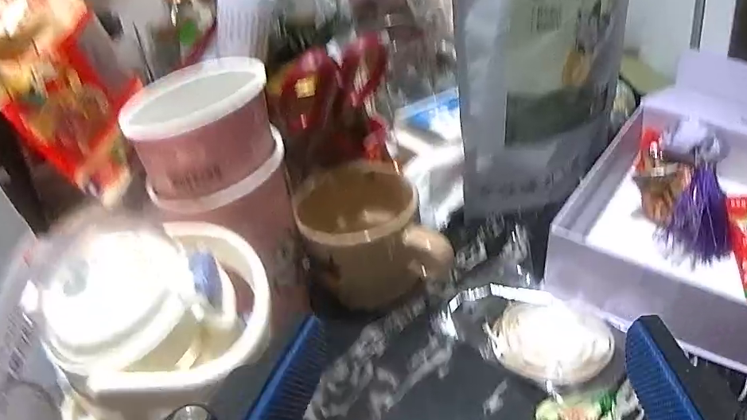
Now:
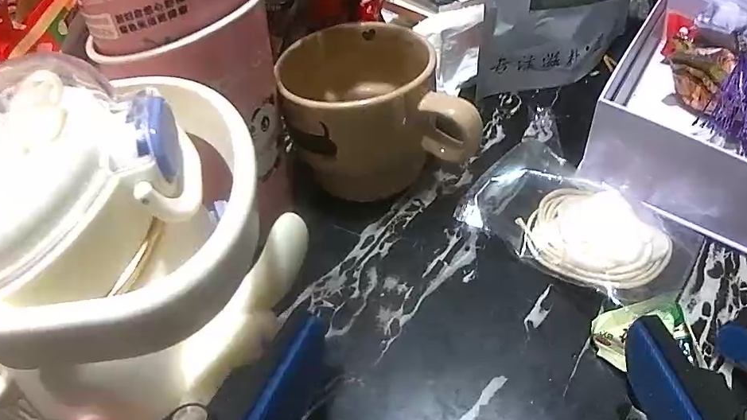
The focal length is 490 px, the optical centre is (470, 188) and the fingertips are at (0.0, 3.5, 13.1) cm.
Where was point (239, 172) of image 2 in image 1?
[258, 295]
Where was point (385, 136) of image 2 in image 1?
[379, 261]
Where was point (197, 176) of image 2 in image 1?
[232, 301]
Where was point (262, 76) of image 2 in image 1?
[280, 217]
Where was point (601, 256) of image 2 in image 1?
[548, 357]
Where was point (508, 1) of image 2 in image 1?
[485, 141]
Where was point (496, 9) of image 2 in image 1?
[475, 148]
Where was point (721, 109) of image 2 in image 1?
[677, 222]
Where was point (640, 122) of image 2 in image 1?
[585, 249]
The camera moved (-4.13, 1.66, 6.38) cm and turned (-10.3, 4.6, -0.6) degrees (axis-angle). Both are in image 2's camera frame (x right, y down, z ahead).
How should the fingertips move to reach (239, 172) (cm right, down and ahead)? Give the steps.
Same point in image 1: (258, 295)
Lens distortion: too large to triangulate
Depth by eye ≈ 11.3 cm
Right of the camera ≈ -5.8 cm
Down from the camera ≈ -0.4 cm
From the fingertips = (right, down, depth) - fingertips = (-5.8, -0.4, 11.3) - (0.0, 3.5, 13.1) = (-5.8, -3.9, -1.8) cm
Would closing now pinch that exact spot? no
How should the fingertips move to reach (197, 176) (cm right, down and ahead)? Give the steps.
Same point in image 1: (232, 301)
Lens distortion: too large to triangulate
Depth by eye ≈ 11.5 cm
Right of the camera ≈ -7.2 cm
Down from the camera ≈ -0.3 cm
From the fingertips = (right, down, depth) - fingertips = (-7.2, -0.3, 11.5) - (0.0, 3.5, 13.1) = (-7.2, -3.8, -1.6) cm
Would closing now pinch that exact spot? no
